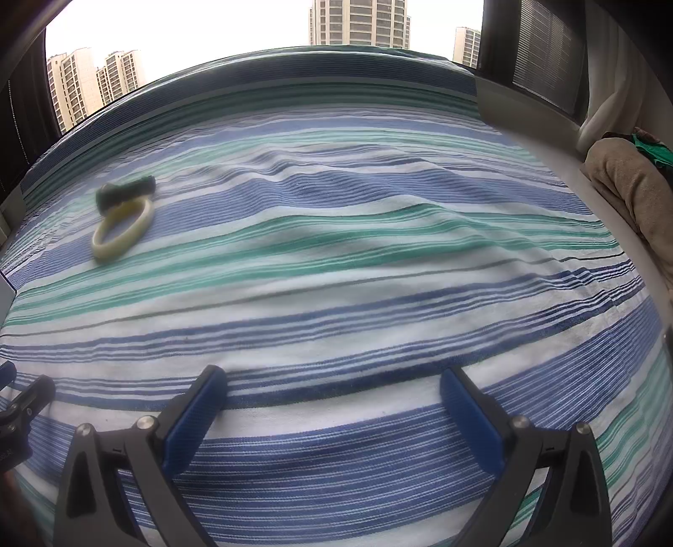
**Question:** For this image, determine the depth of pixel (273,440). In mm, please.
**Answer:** That's 90 mm.

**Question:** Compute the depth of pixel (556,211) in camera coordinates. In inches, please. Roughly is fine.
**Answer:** Close to 8 in.

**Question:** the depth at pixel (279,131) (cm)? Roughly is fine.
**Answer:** Roughly 30 cm.

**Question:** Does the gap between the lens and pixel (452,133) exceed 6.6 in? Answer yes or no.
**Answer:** yes

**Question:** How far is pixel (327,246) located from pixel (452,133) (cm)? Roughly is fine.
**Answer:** Roughly 33 cm.

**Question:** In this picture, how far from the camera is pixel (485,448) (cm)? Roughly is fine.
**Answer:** I'd say 6 cm.

